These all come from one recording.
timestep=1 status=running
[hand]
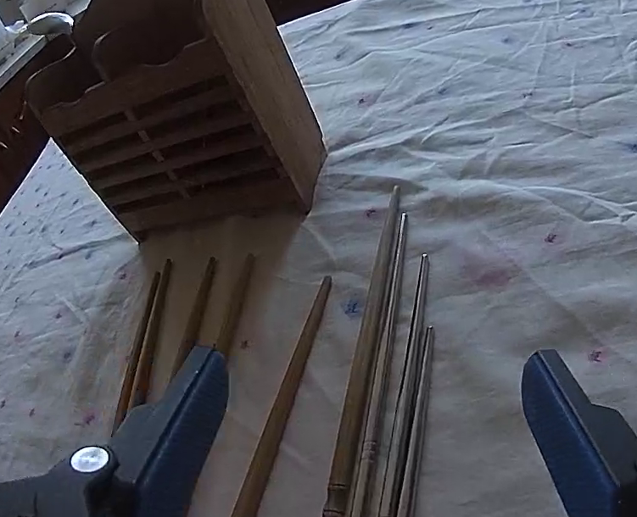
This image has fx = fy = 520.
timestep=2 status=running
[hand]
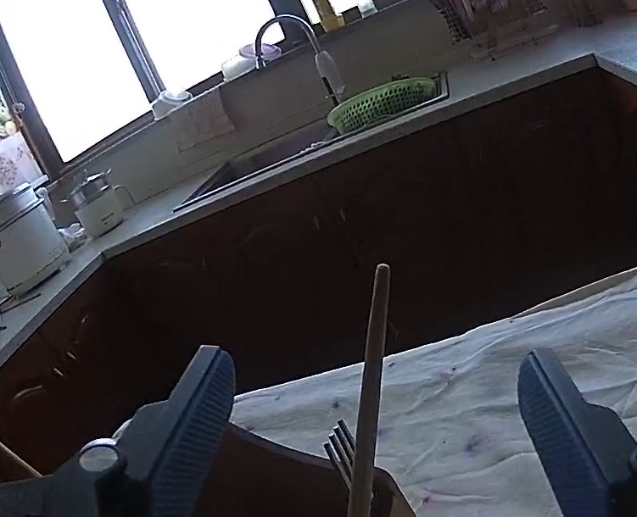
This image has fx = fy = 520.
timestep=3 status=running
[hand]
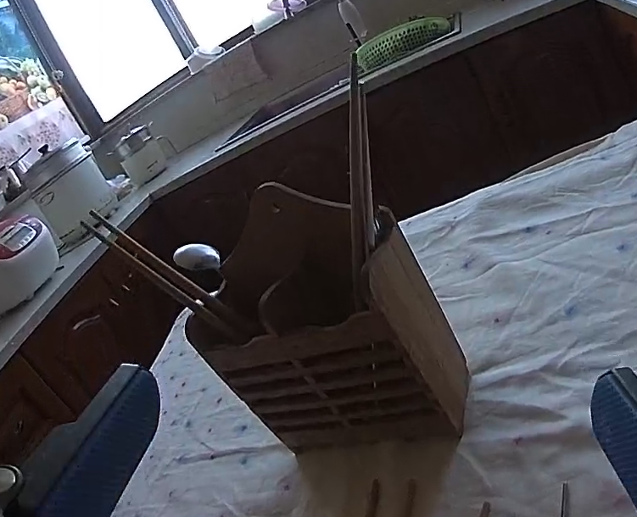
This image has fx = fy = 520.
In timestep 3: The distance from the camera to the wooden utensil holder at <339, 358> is 310mm.
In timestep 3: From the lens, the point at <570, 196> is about 461mm away.
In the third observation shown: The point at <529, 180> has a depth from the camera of 521mm.
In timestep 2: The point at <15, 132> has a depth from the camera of 2059mm.
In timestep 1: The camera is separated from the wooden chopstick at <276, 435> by 209mm.
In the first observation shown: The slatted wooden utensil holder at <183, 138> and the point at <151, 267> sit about 95mm from each other.
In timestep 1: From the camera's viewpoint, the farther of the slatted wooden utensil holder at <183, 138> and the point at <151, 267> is the point at <151, 267>.
